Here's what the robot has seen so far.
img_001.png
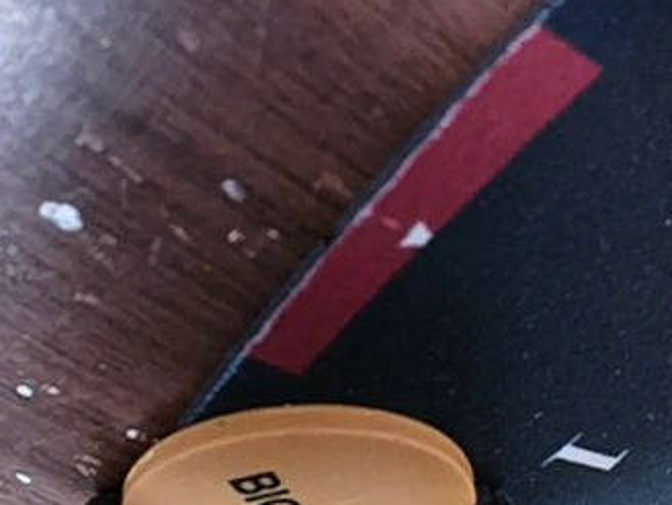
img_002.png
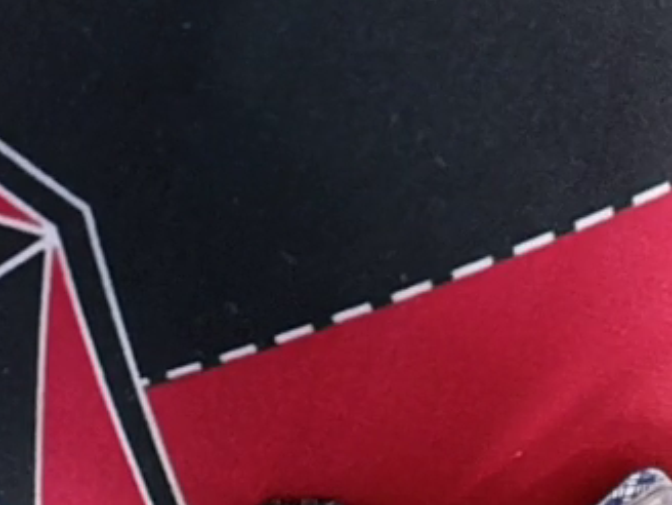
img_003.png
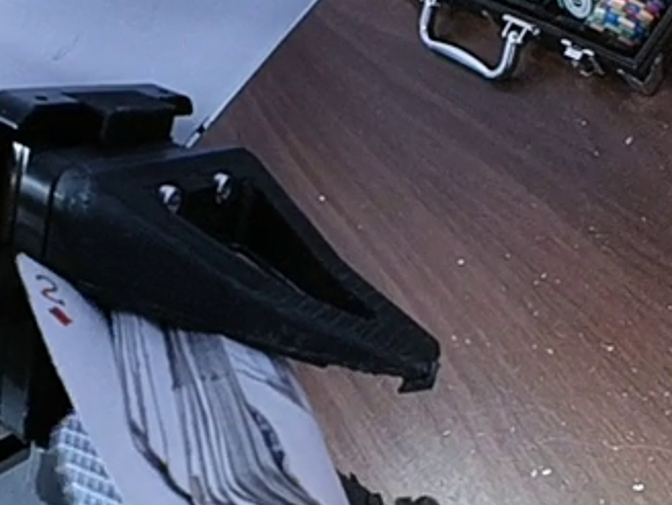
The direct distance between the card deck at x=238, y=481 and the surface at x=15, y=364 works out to 72 millimetres.
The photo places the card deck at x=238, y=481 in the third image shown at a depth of 97 millimetres.
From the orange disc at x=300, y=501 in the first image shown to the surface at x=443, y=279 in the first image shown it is 37 millimetres.
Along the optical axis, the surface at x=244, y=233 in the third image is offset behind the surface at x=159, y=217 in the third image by 37 millimetres.
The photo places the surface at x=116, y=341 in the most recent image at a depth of 124 millimetres.
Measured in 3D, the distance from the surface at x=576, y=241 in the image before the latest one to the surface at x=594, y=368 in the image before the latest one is 18 millimetres.
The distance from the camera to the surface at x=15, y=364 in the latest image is 141 millimetres.
